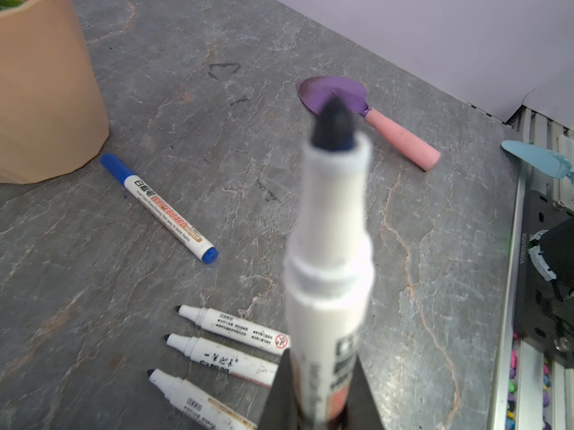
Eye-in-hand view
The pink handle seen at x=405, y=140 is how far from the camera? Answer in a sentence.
The depth at the pink handle seen at x=405, y=140 is 304 mm.
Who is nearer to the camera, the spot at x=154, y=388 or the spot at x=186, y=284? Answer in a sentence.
Between the spot at x=154, y=388 and the spot at x=186, y=284, the one more in the foreground is the spot at x=154, y=388.
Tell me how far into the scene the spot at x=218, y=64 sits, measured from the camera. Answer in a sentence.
Relative to the camera, the spot at x=218, y=64 sits at a depth of 369 mm.
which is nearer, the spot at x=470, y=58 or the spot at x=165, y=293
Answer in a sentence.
Of the spot at x=165, y=293 and the spot at x=470, y=58, the one nearer the lens is the spot at x=165, y=293.
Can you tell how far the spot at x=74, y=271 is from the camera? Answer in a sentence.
Along the camera's viewing axis, the spot at x=74, y=271 is 213 mm out.
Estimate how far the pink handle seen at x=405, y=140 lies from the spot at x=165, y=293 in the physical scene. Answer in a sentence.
The spot at x=165, y=293 and the pink handle seen at x=405, y=140 are 286 mm apart.
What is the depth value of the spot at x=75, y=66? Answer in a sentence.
The spot at x=75, y=66 lies at roughly 207 mm from the camera.
